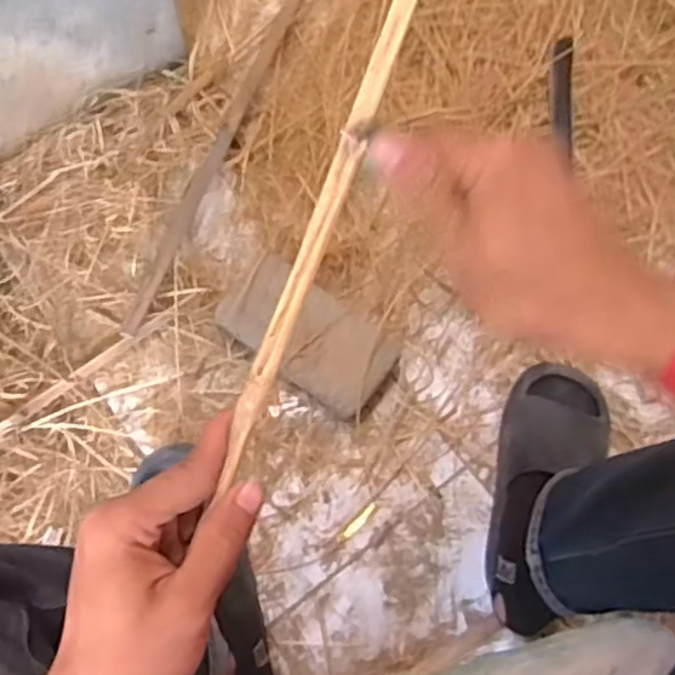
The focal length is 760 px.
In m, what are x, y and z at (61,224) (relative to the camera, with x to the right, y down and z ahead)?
(-0.365, -0.148, 0.976)

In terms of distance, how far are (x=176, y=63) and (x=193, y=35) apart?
0.219 ft

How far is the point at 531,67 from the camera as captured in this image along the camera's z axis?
1035mm

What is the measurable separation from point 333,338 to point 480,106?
15.00 inches

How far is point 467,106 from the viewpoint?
101.5cm

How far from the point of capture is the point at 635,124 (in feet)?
3.361

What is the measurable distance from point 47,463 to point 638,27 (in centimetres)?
97.1

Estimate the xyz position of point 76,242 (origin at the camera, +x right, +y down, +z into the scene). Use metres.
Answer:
(-0.342, -0.123, 0.971)

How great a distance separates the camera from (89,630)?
32.6 cm

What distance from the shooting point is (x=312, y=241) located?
0.357m

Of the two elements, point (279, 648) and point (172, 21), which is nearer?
point (279, 648)

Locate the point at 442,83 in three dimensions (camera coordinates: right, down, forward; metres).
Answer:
(0.140, -0.345, 1.033)

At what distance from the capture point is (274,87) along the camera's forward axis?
1038 mm

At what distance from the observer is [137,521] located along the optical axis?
0.333 m

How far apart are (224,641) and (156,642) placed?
420 mm

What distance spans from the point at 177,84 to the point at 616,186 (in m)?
0.600

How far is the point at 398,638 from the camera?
2.756ft

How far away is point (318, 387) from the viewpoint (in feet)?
2.881

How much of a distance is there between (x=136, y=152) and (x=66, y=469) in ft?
1.384
